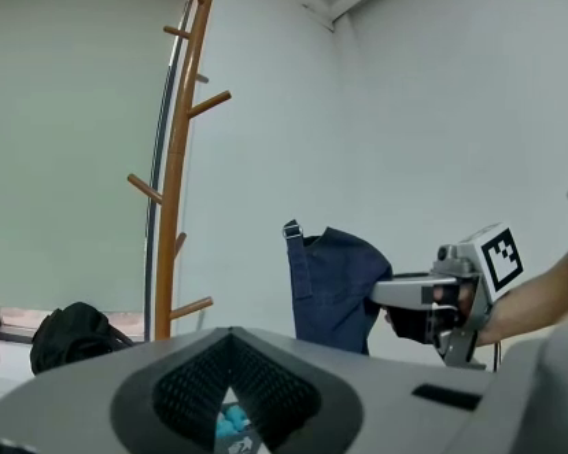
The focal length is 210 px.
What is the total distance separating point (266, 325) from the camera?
98.3cm

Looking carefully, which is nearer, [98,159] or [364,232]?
[98,159]

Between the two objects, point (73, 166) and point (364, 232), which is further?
point (364, 232)

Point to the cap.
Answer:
(335, 285)

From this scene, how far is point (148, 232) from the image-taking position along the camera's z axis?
30.77 inches

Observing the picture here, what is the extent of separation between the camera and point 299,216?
102.1 centimetres

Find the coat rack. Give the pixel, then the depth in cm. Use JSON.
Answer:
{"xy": [177, 154], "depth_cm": 30.5}

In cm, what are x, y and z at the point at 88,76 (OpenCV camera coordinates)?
(-81.1, -70.4, 53.1)

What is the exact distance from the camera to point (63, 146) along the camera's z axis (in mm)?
521

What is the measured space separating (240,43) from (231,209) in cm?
77.8

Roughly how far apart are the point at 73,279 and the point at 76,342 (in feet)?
1.10

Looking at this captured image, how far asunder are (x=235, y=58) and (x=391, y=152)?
2.822 feet

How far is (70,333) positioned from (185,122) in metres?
0.81

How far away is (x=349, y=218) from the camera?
112.4 cm

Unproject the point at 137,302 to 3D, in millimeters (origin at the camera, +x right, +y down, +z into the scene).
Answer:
(-685, 375, 795)

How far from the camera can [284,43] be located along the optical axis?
0.90m

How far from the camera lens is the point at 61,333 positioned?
1.350 feet

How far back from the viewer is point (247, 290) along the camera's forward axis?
2.931ft
